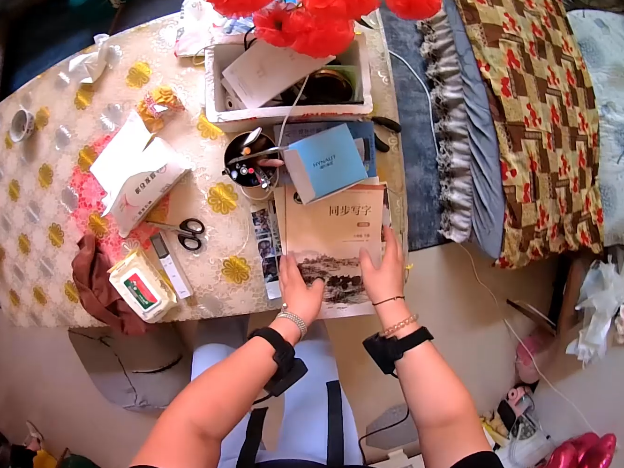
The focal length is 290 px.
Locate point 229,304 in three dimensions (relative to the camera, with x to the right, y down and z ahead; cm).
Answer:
(-18.4, 15.7, 61.7)

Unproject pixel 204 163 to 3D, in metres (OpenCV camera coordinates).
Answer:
(-0.215, -0.143, 0.540)

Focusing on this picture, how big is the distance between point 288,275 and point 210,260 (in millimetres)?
209

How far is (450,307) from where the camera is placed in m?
1.27

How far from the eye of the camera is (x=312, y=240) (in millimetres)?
538

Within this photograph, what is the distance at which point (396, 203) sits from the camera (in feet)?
2.00

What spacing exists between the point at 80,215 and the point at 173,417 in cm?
53.2

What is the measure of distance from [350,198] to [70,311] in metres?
0.78

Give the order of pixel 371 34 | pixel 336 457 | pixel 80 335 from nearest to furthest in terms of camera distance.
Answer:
pixel 336 457 → pixel 371 34 → pixel 80 335

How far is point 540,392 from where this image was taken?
4.417 ft

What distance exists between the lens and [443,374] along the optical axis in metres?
0.34

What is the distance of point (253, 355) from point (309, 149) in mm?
303

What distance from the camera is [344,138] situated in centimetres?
43.0

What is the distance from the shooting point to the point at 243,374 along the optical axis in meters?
0.31

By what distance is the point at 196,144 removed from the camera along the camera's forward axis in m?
0.53

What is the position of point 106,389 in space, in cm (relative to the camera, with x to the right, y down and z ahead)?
(-97.1, 73.0, 96.0)

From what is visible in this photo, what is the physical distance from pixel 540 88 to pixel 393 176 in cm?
64.9

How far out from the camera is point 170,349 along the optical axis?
3.213 feet

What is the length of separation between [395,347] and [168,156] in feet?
1.70

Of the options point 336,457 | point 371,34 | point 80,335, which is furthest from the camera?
point 80,335

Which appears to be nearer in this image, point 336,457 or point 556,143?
point 336,457

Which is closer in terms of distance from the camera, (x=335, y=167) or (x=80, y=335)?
(x=335, y=167)
